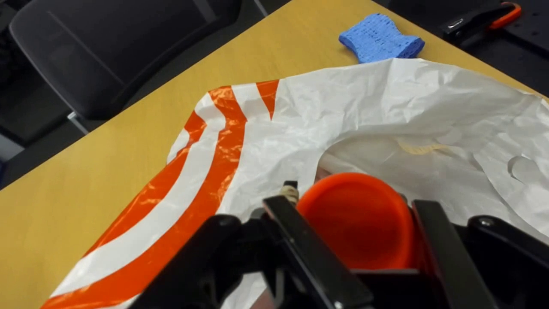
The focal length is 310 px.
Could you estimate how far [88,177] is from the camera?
0.566m

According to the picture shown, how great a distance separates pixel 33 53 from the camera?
70.1cm

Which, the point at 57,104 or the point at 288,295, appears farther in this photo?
the point at 57,104

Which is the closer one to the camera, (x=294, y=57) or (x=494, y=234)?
(x=494, y=234)

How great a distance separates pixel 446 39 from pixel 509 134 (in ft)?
0.619

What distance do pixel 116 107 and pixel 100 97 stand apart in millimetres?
53

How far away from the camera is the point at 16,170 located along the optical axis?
3.312m

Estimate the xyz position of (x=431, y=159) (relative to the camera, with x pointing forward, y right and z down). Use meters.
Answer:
(0.297, 0.147, 0.003)

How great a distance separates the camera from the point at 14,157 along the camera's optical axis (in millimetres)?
3517

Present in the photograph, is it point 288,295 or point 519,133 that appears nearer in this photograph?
point 288,295

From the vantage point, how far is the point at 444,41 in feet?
1.273

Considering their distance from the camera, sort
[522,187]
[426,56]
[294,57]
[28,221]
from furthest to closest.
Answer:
[28,221]
[294,57]
[426,56]
[522,187]

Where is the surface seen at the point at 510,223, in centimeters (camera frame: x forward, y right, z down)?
(24.9, 18.5, 5.3)

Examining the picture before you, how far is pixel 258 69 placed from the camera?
0.528 meters

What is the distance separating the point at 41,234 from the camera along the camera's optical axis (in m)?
0.526

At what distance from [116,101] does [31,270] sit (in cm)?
49.1

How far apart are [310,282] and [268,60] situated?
1.608ft

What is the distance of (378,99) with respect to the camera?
0.248 meters

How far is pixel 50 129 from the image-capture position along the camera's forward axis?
139.00 inches

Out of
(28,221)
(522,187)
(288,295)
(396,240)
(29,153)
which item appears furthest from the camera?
(29,153)

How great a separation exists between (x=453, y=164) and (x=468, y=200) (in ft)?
0.119

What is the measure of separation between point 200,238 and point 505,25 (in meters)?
0.444

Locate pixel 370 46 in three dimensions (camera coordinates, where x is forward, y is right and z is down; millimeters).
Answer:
(413, 125, -144)
